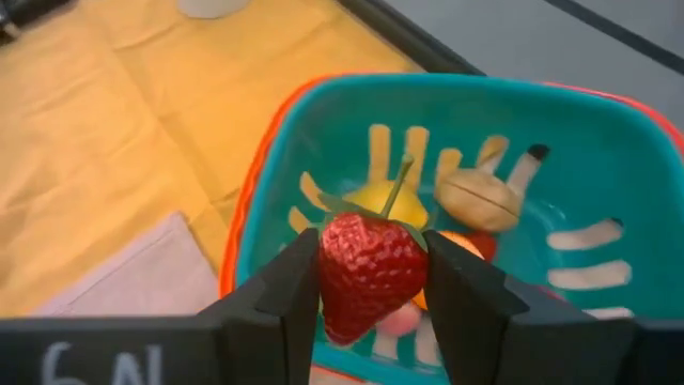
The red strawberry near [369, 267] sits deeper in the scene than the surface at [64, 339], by 0.055m.
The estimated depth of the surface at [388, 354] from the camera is 0.230m.
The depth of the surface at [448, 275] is 0.081m.
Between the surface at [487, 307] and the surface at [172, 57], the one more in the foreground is the surface at [487, 307].
